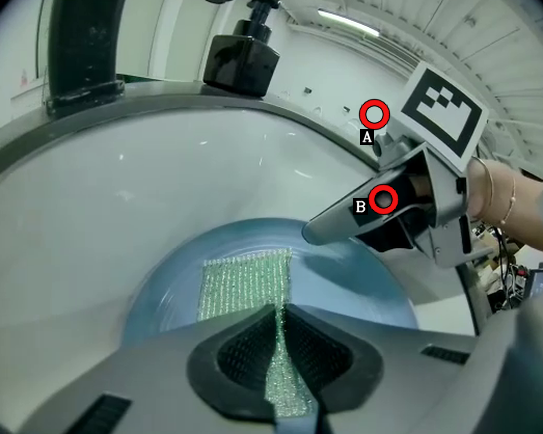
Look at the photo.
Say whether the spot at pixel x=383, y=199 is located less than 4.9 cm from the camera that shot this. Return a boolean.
false
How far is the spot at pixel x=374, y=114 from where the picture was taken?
~288 cm
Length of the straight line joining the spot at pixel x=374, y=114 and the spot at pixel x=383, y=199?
~427 cm
